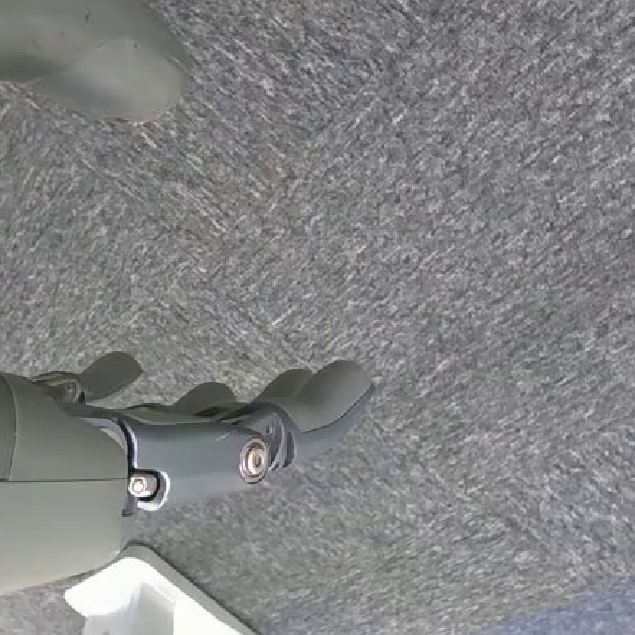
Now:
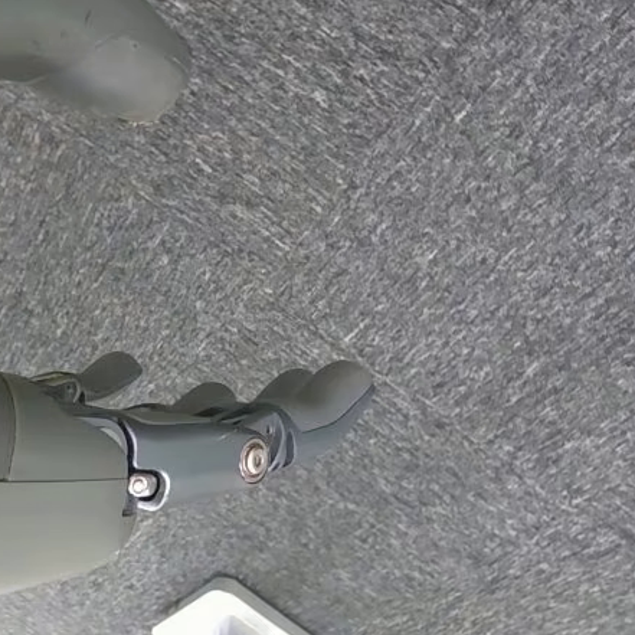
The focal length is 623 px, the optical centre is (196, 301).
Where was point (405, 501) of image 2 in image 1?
[316, 482]
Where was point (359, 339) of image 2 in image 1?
[285, 324]
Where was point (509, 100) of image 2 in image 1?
[443, 109]
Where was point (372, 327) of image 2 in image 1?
[298, 314]
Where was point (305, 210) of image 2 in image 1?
[244, 195]
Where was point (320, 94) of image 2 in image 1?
[267, 82]
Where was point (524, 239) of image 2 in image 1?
[446, 243]
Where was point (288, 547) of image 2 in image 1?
[203, 520]
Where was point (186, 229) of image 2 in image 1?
[126, 202]
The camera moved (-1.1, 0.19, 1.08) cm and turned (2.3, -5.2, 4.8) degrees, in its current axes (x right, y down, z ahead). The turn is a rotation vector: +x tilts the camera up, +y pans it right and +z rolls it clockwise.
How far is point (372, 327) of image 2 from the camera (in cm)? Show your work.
In image 1: (298, 314)
Lens distortion: small
Without the rotation = (298, 314) rotated by (-2.3, 5.2, -4.8) degrees = (359, 328)
Parallax in x = 359 - 372 = -13 px
Pixels from centre = 359 - 196 = 163 px
Depth = (focal length * move right - pixels from centre * move ahead) / parallax = (623 * (-1.1) - 163 * 1.08) / (-13) = (-685.3 - 176.04) / (-13) = -861.34 / (-13) = 66.3 cm
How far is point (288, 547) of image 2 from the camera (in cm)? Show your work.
In image 1: (203, 520)
Lens distortion: small
Without the rotation = (203, 520) rotated by (-2.3, 5.2, -4.8) degrees = (280, 546)
Parallax in x = 280 - 288 = -8 px, too small to triangulate
Depth ≈ 86.3 cm
